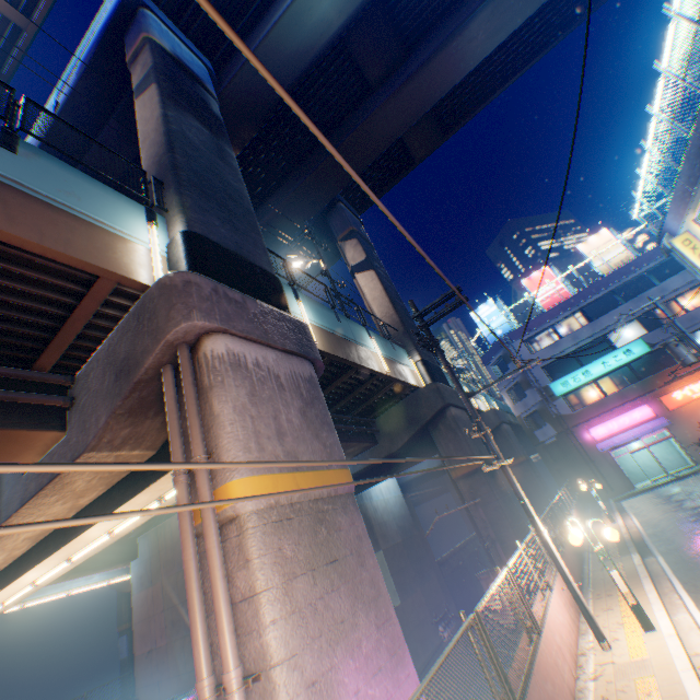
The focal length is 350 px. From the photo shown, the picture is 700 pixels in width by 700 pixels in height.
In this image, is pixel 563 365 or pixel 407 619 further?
pixel 563 365

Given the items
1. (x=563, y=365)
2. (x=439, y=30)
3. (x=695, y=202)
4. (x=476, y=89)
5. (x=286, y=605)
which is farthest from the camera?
(x=563, y=365)

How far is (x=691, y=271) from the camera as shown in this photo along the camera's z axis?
19875mm

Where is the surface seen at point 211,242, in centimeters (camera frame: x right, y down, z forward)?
(-327, -254, 827)

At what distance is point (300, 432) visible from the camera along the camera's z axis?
6957mm

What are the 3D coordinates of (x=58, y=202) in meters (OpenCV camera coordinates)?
(-5.27, -2.66, 6.32)

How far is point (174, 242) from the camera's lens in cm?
787

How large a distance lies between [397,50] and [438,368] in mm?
18003

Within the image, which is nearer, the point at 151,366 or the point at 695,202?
the point at 151,366

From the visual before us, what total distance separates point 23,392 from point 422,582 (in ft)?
85.5

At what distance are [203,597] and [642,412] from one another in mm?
33884

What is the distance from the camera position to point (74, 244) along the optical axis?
612 centimetres

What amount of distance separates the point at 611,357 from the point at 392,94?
26477mm

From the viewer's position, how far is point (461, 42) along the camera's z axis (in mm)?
19188

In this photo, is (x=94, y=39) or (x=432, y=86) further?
(x=432, y=86)

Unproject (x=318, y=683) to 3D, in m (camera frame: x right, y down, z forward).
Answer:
(-0.40, 4.29, 4.51)

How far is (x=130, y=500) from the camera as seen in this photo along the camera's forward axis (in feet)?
27.1

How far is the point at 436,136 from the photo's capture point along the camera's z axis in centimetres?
2511

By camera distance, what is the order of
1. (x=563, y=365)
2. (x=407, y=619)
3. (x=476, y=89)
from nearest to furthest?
(x=407, y=619) → (x=476, y=89) → (x=563, y=365)

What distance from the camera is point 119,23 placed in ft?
47.0

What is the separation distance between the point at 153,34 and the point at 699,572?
25330 millimetres

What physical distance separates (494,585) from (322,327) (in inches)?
346

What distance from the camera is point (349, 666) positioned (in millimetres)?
4992
